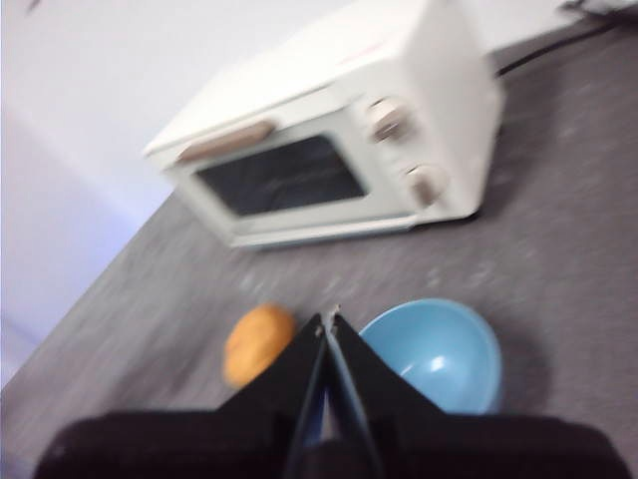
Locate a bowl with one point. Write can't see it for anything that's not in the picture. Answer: 433,353
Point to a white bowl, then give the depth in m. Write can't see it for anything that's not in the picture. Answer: can't see it
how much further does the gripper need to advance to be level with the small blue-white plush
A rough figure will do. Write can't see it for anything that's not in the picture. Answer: can't see it
